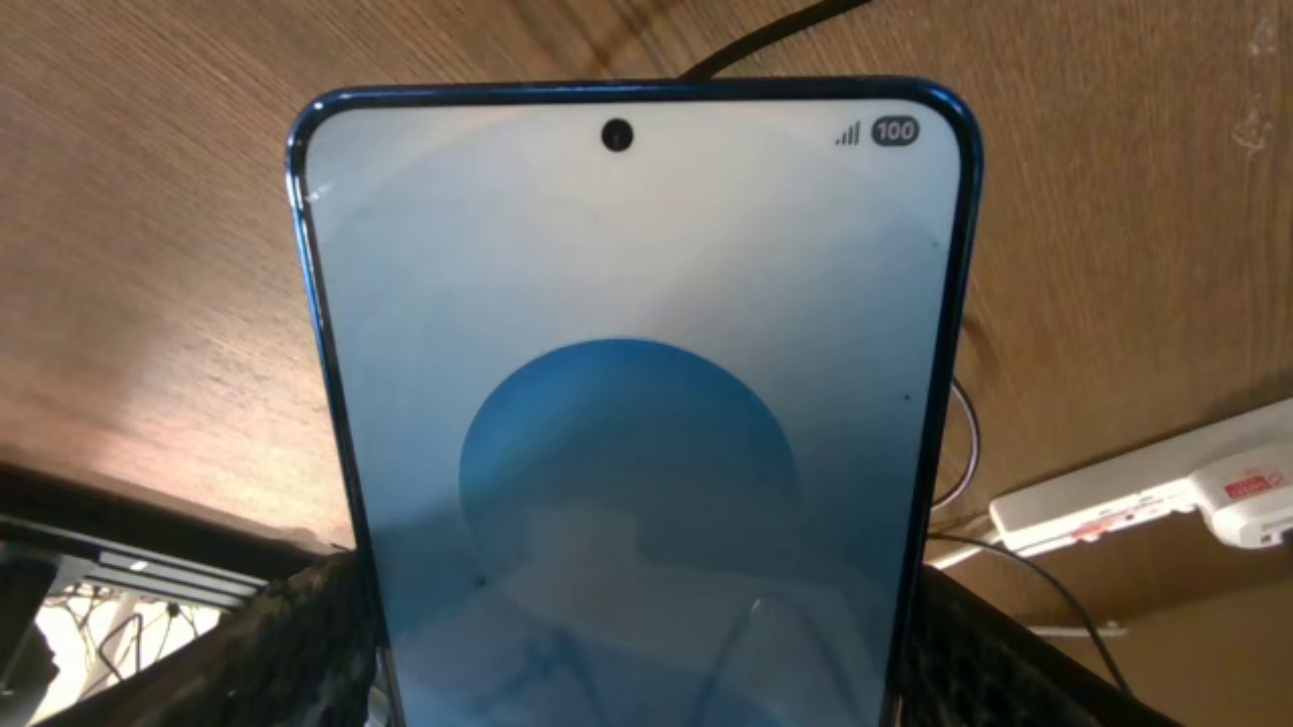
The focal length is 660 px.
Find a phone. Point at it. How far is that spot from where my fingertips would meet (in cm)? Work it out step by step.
Where the fingertips would meet: pixel (640, 596), depth ~ 9.5 cm
Phone: pixel (635, 269), depth ~ 7.1 cm
Forward = object depth - fingertip depth = 7.1 - 9.5 = -2.4 cm
Right of the fingertips ~ 0.0 cm
Down from the fingertips ~ -4.4 cm
Straight-line distance = sqrt(forward**2 + right**2 + down**2) = sqrt((-2.4)**2 + 0.0**2 + (-4.4)**2) = 5.0 cm
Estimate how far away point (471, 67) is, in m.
0.18
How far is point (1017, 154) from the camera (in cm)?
21.7
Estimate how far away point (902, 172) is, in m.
0.07
